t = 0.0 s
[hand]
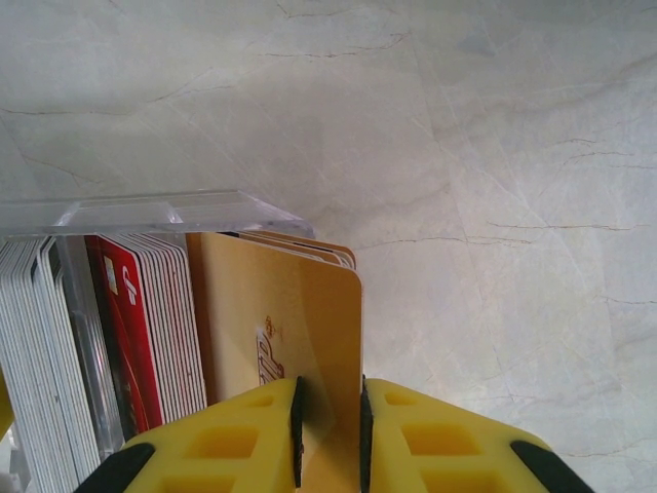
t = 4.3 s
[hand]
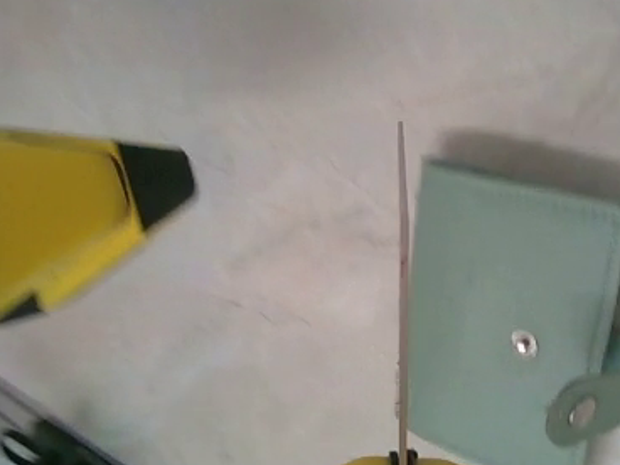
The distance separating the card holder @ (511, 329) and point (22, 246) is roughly 15 centimetres.
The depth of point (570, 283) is 19 centimetres.
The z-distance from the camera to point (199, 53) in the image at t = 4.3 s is 33 centimetres.
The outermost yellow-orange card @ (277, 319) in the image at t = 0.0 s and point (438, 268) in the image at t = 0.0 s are 10 centimetres apart.
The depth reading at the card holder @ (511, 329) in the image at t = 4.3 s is 21 centimetres.
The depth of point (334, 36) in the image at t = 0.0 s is 15 centimetres.
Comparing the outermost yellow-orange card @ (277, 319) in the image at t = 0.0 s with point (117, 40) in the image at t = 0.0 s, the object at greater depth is point (117, 40) in the image at t = 0.0 s.
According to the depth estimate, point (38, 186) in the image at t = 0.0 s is 15 centimetres from the camera.
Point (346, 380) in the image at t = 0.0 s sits 8 centimetres from the camera.
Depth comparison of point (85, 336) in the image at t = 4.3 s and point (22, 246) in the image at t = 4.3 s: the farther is point (85, 336) in the image at t = 4.3 s.
